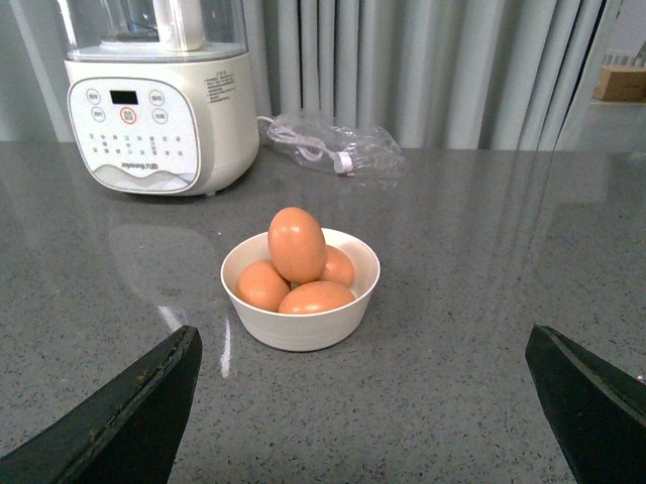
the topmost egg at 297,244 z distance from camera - 29 centimetres
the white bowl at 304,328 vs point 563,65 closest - The white bowl at 304,328
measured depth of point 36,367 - 28 centimetres
